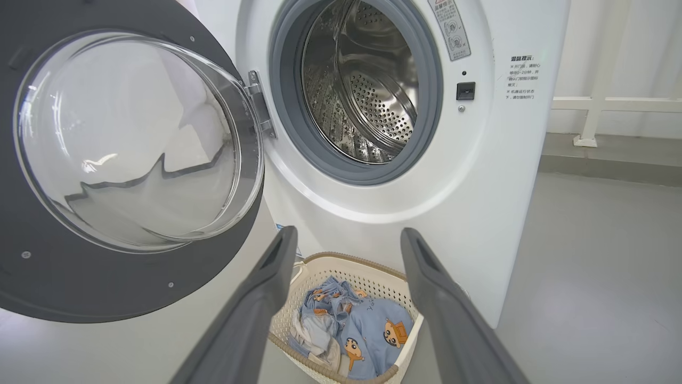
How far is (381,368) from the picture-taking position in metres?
0.434

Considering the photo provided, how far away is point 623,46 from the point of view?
0.771 meters

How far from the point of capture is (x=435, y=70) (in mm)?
332

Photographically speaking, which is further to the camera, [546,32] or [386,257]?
[386,257]

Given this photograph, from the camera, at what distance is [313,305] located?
55.1 cm

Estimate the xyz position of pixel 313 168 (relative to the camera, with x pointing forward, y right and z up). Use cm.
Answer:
(55.8, -5.1, 4.5)

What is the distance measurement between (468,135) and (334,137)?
11.95 inches

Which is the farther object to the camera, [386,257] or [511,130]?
[386,257]

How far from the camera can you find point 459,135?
0.357 meters

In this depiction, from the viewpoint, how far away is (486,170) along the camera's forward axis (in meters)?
0.344

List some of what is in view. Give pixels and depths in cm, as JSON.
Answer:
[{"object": "basket", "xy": [341, 266], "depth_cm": 58.0}, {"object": "white railing", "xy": [591, 106], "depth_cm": 85.1}]

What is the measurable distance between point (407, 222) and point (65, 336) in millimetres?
917

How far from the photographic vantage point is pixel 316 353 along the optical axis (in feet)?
1.559

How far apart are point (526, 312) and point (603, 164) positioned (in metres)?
0.659

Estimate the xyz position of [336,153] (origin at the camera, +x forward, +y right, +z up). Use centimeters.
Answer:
(55.4, -0.2, 7.5)

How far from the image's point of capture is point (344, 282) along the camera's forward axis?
1.910 feet

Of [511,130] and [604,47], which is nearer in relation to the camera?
[511,130]

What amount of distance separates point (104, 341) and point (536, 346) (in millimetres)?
948
